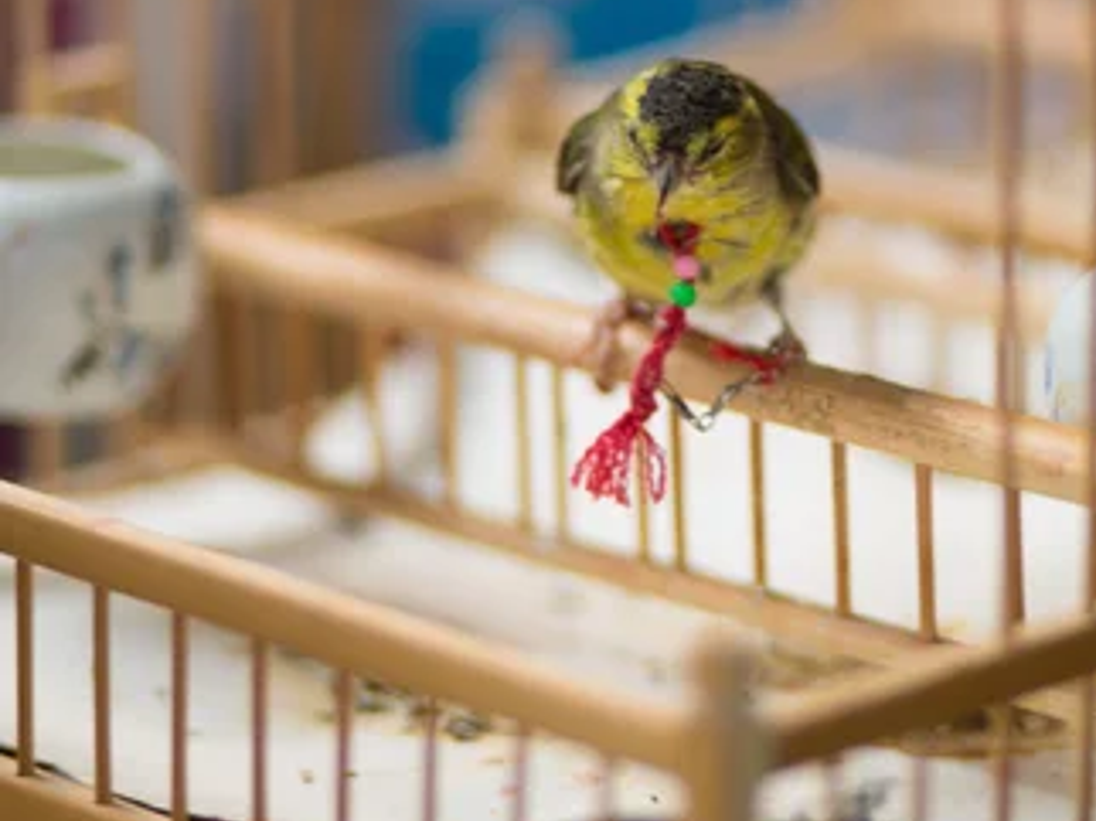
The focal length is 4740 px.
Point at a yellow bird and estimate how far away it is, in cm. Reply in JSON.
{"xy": [692, 185], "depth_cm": 98.5}
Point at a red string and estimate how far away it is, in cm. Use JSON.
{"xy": [645, 393], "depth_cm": 99.3}
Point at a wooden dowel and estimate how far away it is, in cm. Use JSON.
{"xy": [692, 369], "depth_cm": 99.9}
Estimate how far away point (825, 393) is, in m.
0.978
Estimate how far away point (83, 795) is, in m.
0.952
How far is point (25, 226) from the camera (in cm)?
105.6
